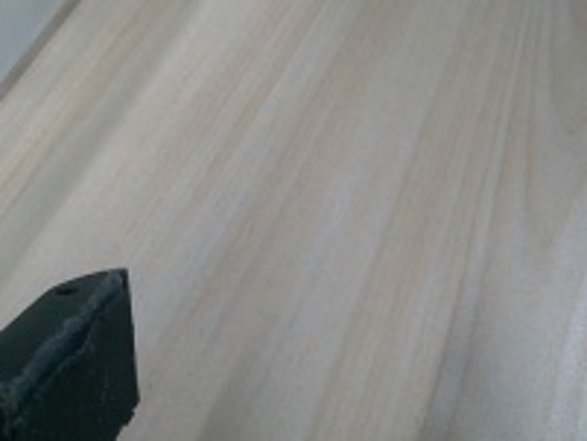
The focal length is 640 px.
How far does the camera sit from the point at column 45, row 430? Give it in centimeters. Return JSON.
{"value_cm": 6.7}
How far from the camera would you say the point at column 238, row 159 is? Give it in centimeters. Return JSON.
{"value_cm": 16.2}
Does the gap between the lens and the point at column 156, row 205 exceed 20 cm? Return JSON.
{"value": false}
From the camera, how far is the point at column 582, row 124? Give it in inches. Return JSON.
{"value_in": 6.9}
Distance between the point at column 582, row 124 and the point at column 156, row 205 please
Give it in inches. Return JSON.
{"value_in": 4.6}
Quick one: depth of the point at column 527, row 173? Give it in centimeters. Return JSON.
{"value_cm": 16.4}
